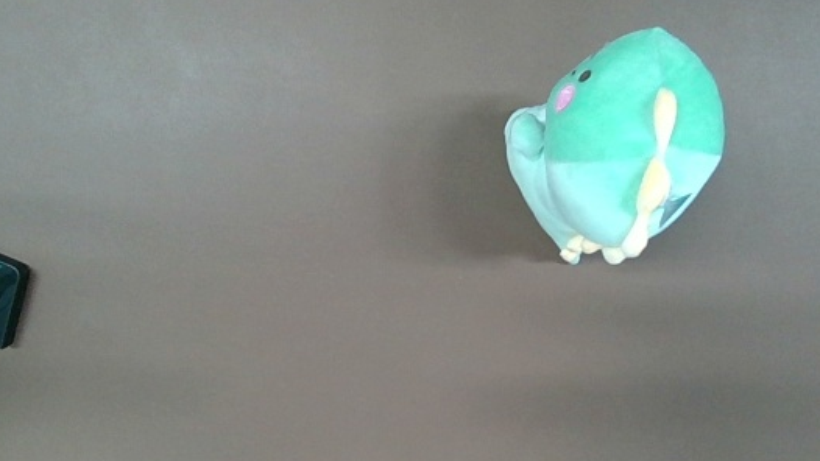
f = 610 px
Let's figure out how wide the plush near (621,147) is. Roughly is fine.
It measures about 4 in.
Say the depth of the plush near (621,147). Roughly is fine.
Around 13 in.
